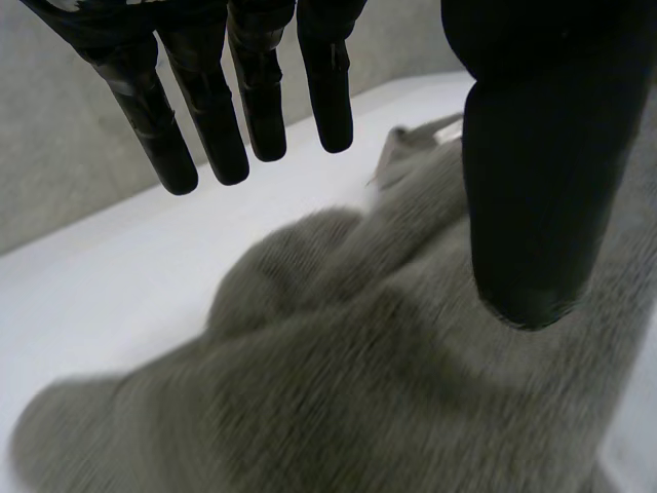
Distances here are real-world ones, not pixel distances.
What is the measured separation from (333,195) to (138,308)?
0.772 ft

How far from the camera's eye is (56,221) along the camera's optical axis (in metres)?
0.580

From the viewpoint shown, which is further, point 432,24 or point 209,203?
point 432,24

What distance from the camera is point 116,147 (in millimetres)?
610

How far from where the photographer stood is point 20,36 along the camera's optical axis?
0.510 m

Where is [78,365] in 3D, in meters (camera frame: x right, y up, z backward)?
(-0.196, -0.090, -0.312)

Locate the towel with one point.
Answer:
[391,391]

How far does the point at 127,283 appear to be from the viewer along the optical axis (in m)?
0.402

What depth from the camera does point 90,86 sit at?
0.570 m

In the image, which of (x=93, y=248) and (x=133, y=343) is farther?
(x=93, y=248)

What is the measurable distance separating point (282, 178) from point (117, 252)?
0.225m

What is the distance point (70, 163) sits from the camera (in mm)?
576

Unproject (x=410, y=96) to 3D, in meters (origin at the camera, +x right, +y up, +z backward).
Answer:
(0.154, 0.294, -0.766)

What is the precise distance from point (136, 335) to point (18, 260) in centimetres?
30.4

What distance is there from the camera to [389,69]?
93.6 centimetres

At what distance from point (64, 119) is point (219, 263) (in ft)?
1.204

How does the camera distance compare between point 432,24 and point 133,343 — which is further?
point 432,24

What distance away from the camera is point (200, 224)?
482 mm
